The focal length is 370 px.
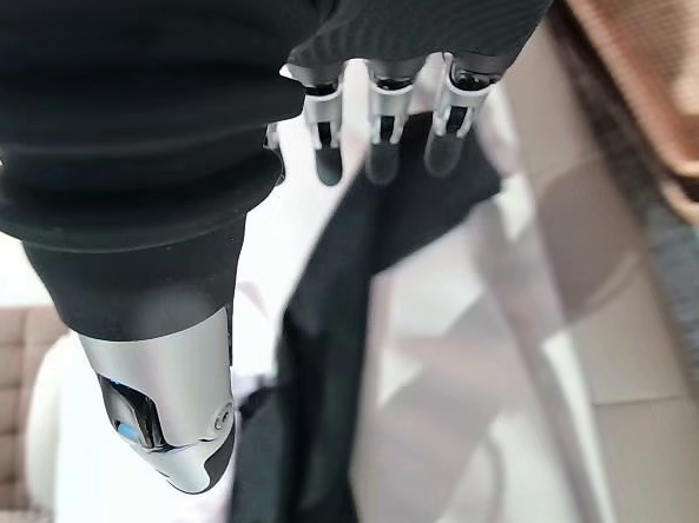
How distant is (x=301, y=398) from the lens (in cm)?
27.0

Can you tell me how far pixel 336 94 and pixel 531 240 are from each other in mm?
290

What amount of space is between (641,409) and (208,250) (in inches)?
16.63

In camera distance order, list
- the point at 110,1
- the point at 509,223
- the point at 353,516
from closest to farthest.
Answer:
1. the point at 110,1
2. the point at 353,516
3. the point at 509,223

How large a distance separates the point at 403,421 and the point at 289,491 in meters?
0.10

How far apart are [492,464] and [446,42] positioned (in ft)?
0.98

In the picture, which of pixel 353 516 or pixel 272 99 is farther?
pixel 353 516

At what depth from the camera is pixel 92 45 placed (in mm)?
42

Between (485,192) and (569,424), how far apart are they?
0.728ft

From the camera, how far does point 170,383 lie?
7.4 centimetres

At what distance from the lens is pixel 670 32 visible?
1.351 feet

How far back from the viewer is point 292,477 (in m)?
0.26

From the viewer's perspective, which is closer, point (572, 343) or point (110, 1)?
point (110, 1)

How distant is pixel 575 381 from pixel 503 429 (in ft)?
0.26

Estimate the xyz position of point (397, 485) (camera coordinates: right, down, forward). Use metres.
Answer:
(0.035, 0.163, 0.267)

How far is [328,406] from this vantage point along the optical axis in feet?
0.91

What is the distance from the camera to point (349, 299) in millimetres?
308

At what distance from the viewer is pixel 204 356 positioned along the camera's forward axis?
7.6 cm

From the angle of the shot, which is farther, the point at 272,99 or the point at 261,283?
the point at 261,283

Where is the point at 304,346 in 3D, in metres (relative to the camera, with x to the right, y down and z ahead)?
(-0.034, 0.067, 0.283)

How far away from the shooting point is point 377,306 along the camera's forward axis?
12.39 inches

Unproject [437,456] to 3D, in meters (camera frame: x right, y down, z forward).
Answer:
(0.066, 0.146, 0.277)

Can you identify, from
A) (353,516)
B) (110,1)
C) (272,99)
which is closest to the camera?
(110,1)
